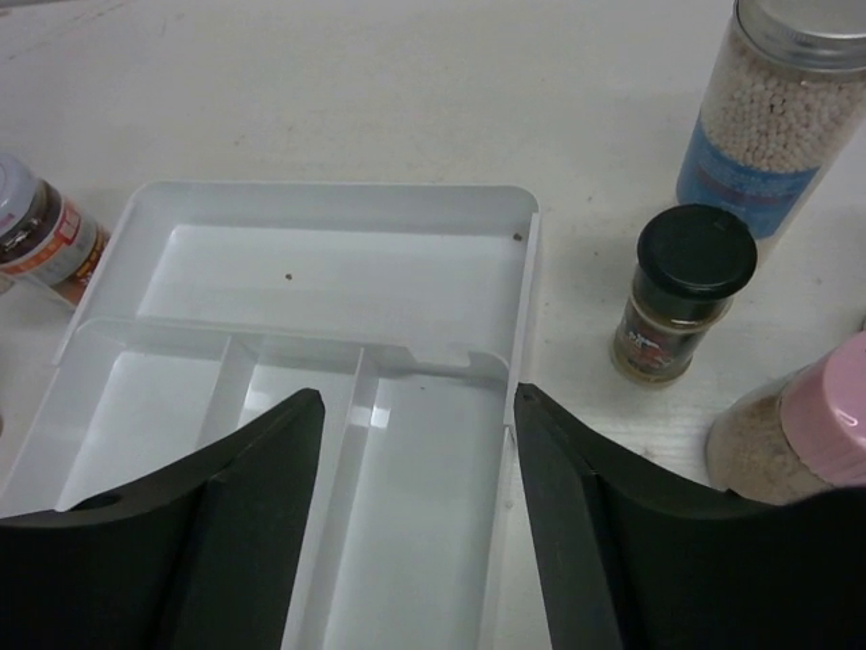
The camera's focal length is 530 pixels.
To reach the pink-capped jar at <789, 443>, the hand has to go right.
To reach the white-lidded jar at <782, 107>, the hand has to go right.
The remaining forward travel before the fingers are even with the white-lidded jar at <782, 107> is 10.4 cm.
Along the camera's viewing axis, the pink-capped jar at <789, 443> is 18.7 cm out.
